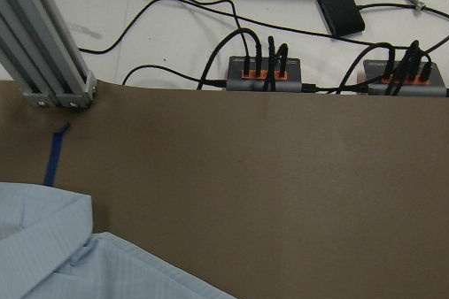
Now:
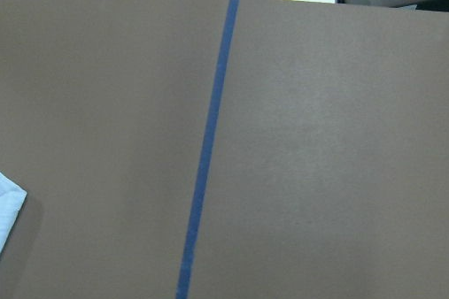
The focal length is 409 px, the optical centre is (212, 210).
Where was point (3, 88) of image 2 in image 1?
[237, 213]
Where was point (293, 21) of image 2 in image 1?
out of view
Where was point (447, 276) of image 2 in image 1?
out of view
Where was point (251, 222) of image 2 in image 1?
out of view
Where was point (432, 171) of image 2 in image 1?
out of view
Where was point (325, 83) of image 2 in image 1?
out of view
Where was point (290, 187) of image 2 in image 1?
out of view
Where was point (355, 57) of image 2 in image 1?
out of view
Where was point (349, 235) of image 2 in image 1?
out of view
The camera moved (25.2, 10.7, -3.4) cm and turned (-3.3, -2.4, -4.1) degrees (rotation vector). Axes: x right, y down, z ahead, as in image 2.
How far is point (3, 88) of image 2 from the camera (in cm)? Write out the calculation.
In image 1: (237, 213)
Lens distortion: small
With the camera's turn undone = (237, 213) rotated by (3.3, 2.4, 4.1) degrees = (255, 192)
Disparity in x = 255 - 3 = 252 px
Pixels from centre = 255 - 212 = 43 px
Depth = (focal length · move right - pixels from centre · move ahead) / disparity = (409 · 25.2 - 43 · (-3.4)) / 252 = (10306.8 - (-146.2)) / 252 = 10453 / 252 = 41.5 cm
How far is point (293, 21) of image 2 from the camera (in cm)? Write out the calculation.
In image 1: out of view, so can't triangulate
Depth ≈ 41.4 cm
